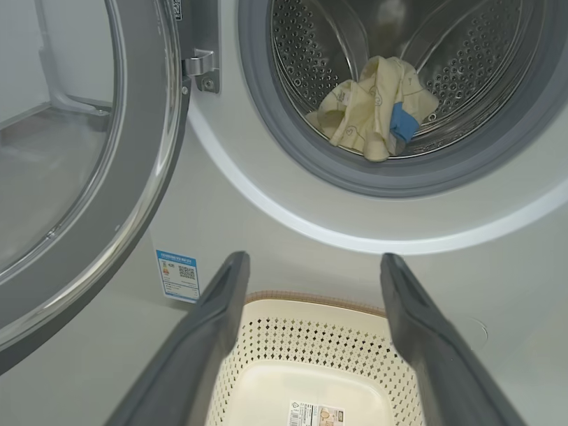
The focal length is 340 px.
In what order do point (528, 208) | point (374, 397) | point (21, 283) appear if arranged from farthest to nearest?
point (374, 397), point (528, 208), point (21, 283)

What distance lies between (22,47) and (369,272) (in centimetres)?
41.8

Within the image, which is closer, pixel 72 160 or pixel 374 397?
pixel 72 160

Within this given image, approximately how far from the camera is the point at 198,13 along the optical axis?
333mm

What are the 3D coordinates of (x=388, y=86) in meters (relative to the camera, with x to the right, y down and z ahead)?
(0.134, -0.162, 0.426)

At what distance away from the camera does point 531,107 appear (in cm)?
31.6

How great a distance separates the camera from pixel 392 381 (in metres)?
0.502

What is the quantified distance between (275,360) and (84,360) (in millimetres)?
297

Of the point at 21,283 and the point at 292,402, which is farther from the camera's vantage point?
the point at 292,402

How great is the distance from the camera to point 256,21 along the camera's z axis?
1.093 ft

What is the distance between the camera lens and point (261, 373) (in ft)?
1.732

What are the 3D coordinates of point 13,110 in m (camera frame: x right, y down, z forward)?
(-0.168, -0.064, 0.220)

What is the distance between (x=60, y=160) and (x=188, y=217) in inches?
8.72

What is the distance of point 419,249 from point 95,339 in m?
0.528

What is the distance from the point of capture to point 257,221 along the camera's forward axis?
45.6 cm

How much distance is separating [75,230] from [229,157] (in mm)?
201

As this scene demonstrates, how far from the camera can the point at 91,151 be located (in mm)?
281

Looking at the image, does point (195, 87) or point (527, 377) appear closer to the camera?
point (195, 87)

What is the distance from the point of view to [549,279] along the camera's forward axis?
0.407 meters

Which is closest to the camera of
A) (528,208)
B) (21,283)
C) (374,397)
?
(21,283)

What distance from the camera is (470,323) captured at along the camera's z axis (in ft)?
1.590

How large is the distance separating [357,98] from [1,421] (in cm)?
64.8

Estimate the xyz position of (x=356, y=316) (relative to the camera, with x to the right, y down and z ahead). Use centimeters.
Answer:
(10.5, 15.0, 48.5)
